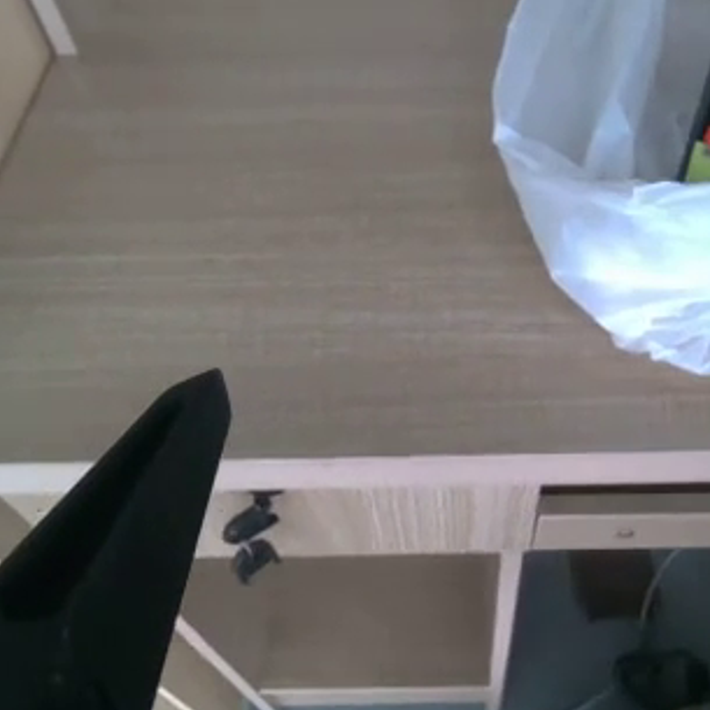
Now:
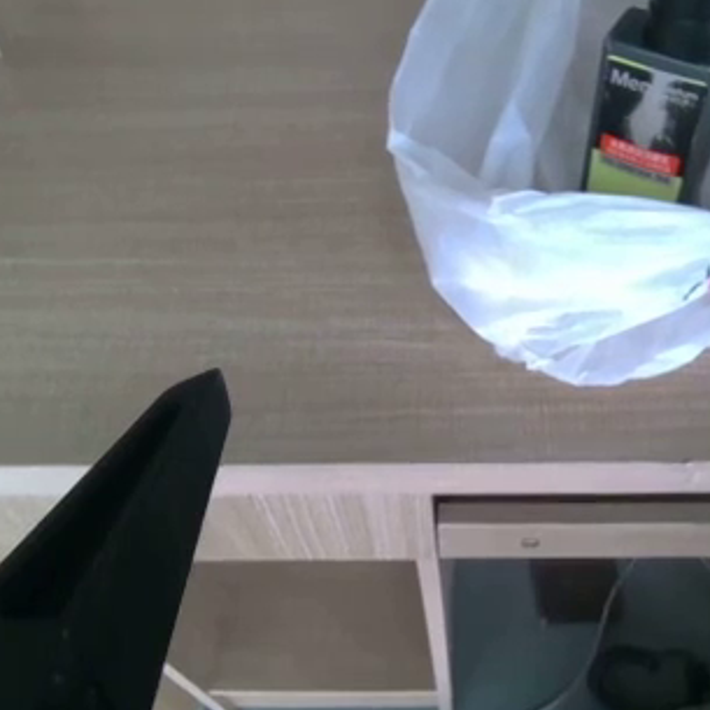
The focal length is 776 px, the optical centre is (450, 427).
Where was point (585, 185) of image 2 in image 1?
[684, 176]
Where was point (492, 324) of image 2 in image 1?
[617, 315]
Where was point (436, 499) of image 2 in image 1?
[544, 490]
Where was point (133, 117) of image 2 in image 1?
[218, 114]
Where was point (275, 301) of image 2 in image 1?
[383, 295]
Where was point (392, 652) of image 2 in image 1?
[448, 648]
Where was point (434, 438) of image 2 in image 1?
[558, 429]
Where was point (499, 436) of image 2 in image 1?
[622, 426]
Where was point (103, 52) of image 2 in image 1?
[180, 49]
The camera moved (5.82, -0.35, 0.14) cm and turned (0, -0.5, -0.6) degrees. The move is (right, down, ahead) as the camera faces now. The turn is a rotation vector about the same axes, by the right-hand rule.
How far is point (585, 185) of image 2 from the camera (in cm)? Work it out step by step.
Same point in image 1: (684, 176)
Lens distortion: small
Without the rotation = (684, 176) rotated by (0, 0.5, 0.6) degrees = (694, 178)
Parallax in x = 694 - 585 = 109 px
Pixels from centre = 694 - 450 = 244 px
Depth = (focal length * move right - pixels from centre * move ahead) / parallax = (776 * 5.82 - 244 * 0.14) / 109 = (4516.32 - 34.16) / 109 = 4482.16 / 109 = 41.1 cm
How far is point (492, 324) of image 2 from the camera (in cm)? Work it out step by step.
Same point in image 1: (617, 315)
Lens distortion: small
Without the rotation = (617, 315) rotated by (0, 0.5, 0.6) degrees = (625, 317)
Parallax in x = 625 - 492 = 133 px
Pixels from centre = 625 - 450 = 175 px
Depth = (focal length * move right - pixels from centre * move ahead) / parallax = (776 * 5.82 - 175 * 0.14) / 133 = (4516.32 - 24.5) / 133 = 4491.82 / 133 = 33.8 cm
